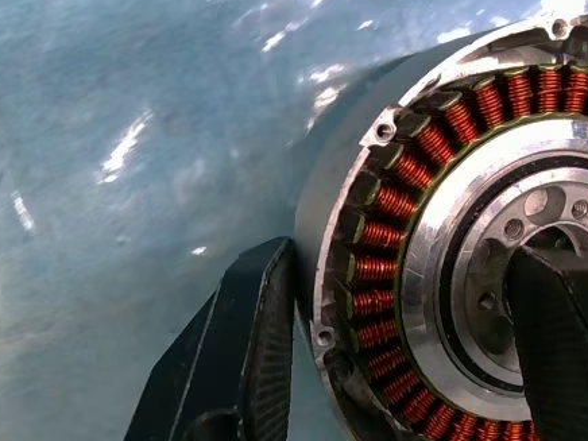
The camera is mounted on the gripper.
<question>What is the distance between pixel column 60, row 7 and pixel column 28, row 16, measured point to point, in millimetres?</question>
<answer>It comes to 6 millimetres.</answer>
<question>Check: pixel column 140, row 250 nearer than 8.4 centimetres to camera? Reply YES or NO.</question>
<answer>NO.</answer>
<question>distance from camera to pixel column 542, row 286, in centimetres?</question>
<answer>Its depth is about 7.9 centimetres.</answer>
